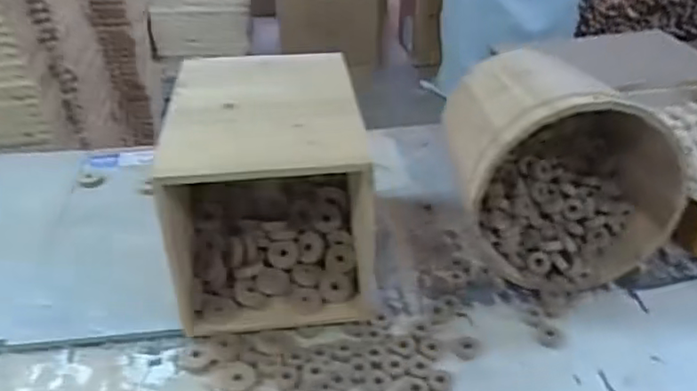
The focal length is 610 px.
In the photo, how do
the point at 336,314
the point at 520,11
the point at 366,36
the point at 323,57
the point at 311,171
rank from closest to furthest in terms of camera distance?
the point at 311,171, the point at 336,314, the point at 323,57, the point at 520,11, the point at 366,36

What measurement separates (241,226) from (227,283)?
0.227ft

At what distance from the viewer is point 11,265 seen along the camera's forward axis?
28.65 inches

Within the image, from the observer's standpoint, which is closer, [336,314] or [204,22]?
[336,314]

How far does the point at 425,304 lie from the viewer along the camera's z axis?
0.69 m

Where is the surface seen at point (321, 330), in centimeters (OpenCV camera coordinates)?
(-2.9, 14.4, 65.8)

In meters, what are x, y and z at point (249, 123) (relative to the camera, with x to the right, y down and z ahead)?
(-0.098, -0.071, 0.608)

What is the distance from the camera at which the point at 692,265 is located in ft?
2.39

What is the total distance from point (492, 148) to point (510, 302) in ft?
0.59

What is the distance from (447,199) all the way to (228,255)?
0.32 meters

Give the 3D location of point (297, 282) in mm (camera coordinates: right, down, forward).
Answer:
(-56, 95, 675)

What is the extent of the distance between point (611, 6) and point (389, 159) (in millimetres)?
1900

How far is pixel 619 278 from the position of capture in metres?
0.70

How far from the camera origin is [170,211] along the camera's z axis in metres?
0.56

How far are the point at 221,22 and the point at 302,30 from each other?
1.462 feet

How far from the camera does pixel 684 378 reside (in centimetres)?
59.5

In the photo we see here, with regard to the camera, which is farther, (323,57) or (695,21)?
(695,21)

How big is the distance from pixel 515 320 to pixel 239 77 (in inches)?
16.12

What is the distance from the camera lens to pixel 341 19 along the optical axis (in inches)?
86.96

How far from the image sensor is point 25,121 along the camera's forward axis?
102.3 cm

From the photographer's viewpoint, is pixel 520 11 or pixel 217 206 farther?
pixel 520 11

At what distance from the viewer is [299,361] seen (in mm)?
613

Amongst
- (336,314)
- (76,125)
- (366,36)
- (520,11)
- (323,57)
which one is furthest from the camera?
(366,36)
